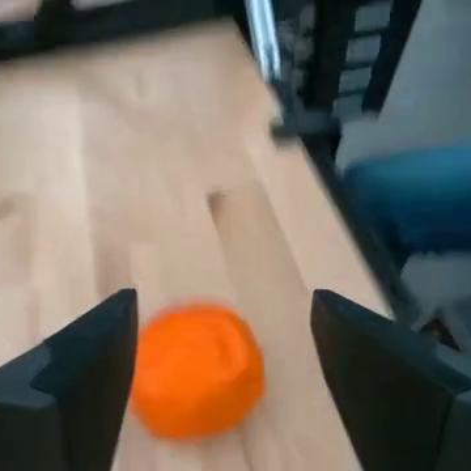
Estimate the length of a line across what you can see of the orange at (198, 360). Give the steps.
Physical size: about 6.4 cm
Opposite edges: (198, 304), (198, 438)
Size in pixels = 438 - 304 = 134 px
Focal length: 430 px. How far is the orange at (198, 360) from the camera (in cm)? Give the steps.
Depth = focal length * physical size / size in pixels = 430 * 6.4 / 134 = 20.5 cm
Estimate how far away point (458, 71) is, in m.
1.640
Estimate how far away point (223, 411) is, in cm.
19.6
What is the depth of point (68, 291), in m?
0.299
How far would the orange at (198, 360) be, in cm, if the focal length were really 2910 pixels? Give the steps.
Depth = focal length * physical size / size in pixels = 2910 * 6.4 / 134 = 139.0 cm
